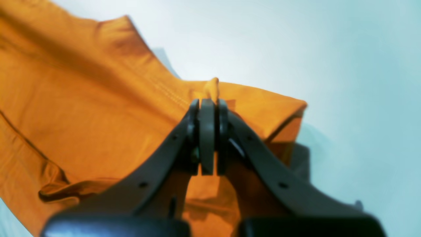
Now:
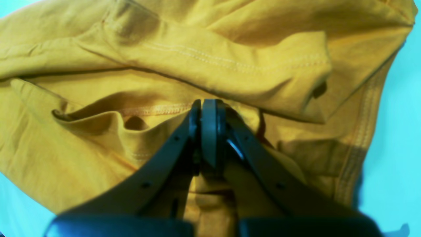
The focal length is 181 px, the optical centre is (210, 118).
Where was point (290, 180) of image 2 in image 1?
on the gripper
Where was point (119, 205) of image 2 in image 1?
on the gripper
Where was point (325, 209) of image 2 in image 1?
on the gripper
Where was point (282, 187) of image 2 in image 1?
on the gripper
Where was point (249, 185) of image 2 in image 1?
on the gripper
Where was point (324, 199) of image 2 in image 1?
on the gripper
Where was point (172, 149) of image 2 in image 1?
on the gripper
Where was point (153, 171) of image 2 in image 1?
on the gripper
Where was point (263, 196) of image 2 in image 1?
on the gripper
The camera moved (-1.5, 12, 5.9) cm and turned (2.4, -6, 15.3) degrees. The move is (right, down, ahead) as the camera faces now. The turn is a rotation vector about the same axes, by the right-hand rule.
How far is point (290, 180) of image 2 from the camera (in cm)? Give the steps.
In image 1: it moves with the camera, so can't triangulate
Depth ≈ 6.0 cm
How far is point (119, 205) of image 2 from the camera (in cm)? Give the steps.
In image 1: it moves with the camera, so can't triangulate
Depth ≈ 4.8 cm
